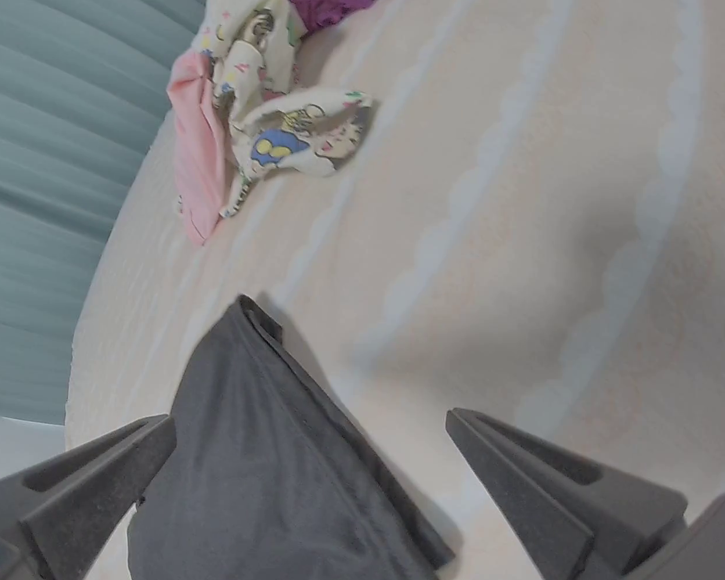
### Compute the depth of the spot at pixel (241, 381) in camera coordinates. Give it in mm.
About 174 mm.

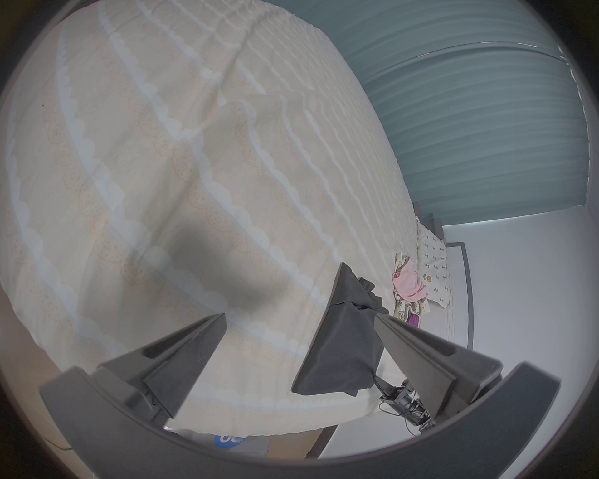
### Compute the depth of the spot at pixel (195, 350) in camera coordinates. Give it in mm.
About 61 mm.

